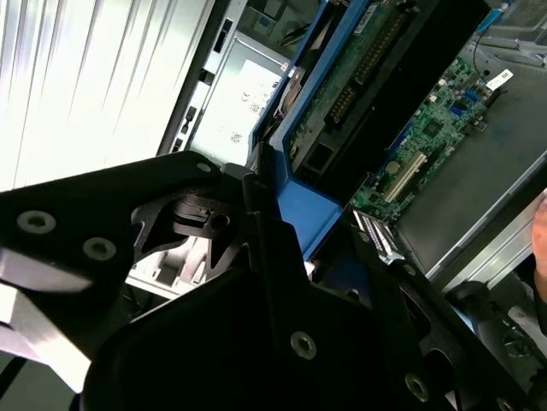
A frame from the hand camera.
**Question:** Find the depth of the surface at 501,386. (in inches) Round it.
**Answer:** 3 in.

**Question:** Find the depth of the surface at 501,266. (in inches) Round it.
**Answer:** 24 in.

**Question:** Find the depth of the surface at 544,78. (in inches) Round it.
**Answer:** 15 in.

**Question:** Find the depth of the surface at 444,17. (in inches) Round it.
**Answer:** 4 in.

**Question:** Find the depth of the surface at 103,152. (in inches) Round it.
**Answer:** 20 in.

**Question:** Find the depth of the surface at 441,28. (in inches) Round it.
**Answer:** 4 in.

